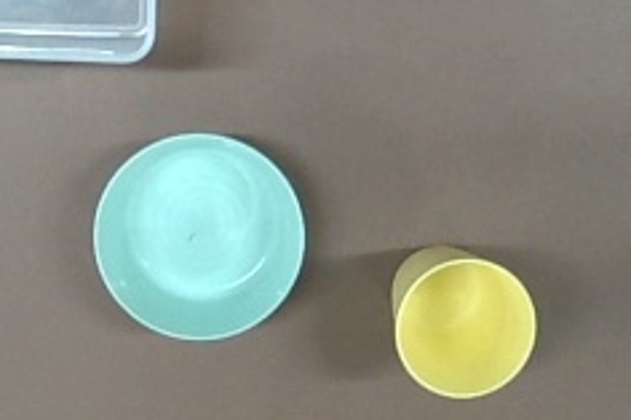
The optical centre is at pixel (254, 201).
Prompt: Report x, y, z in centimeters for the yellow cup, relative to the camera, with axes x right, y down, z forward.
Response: (12.2, 6.7, 60.5)

